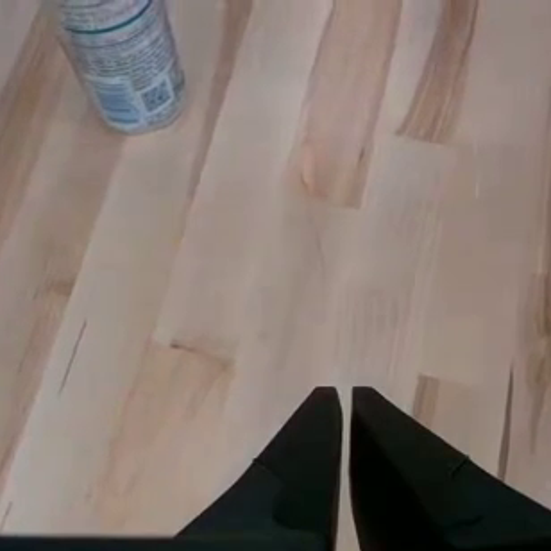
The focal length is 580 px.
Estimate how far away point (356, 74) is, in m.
0.33
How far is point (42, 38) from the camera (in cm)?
33.9
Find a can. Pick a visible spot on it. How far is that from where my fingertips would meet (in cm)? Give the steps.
Where the fingertips would meet: pixel (352, 416), depth ~ 10.9 cm
Can: pixel (115, 29), depth ~ 24.9 cm
Forward = object depth - fingertip depth = 24.9 - 10.9 = 14.0 cm
Right of the fingertips ~ -8.8 cm
Down from the fingertips ~ -14.3 cm
Distance = sqrt(forward**2 + right**2 + down**2) = sqrt(14.0**2 + (-8.8)**2 + (-14.3)**2) = 21.9 cm
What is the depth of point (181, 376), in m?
0.28
